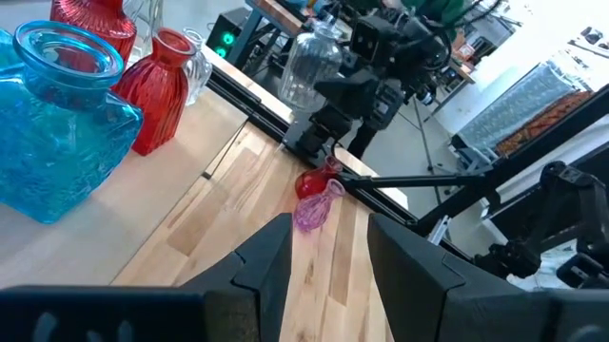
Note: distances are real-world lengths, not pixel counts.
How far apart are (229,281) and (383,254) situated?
0.154 ft

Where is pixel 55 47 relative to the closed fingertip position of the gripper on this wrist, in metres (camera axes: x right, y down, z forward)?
(-0.141, -0.085, 0.050)

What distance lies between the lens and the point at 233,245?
0.472 meters

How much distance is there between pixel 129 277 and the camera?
1.174 feet

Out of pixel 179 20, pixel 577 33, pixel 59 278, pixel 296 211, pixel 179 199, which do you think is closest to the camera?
pixel 59 278

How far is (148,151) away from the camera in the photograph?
0.298 m

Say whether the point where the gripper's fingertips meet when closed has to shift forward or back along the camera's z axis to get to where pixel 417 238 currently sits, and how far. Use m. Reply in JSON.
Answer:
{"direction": "back", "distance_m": 0.026}

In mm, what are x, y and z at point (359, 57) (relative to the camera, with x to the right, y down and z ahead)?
(71, -157, 415)

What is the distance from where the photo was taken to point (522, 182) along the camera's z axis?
3.454 m

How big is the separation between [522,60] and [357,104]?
5658mm

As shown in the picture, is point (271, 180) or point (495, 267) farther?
point (495, 267)

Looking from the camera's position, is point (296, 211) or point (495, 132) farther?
point (495, 132)

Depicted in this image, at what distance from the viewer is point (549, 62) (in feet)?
14.489

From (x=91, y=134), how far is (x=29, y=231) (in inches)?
3.52

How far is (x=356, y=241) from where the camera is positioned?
66.1 cm

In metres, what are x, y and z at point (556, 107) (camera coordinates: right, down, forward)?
(3.494, -0.924, 4.264)

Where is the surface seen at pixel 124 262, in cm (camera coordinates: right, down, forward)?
(-13.5, 6.6, 22.7)

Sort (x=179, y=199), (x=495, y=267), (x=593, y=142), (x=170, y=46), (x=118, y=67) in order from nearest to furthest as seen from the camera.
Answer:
1. (x=118, y=67)
2. (x=170, y=46)
3. (x=179, y=199)
4. (x=495, y=267)
5. (x=593, y=142)

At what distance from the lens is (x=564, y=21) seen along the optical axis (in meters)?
4.370

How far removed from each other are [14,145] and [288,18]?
5.115ft

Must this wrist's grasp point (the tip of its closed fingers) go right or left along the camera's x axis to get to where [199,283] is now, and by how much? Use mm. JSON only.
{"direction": "left", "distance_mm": 31}

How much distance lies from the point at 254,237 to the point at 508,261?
92.8cm

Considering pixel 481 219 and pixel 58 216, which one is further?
pixel 481 219

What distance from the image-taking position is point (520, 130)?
445.0 cm

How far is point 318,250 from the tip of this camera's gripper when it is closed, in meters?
0.480

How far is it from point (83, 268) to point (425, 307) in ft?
0.758

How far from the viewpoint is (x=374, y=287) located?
598 mm
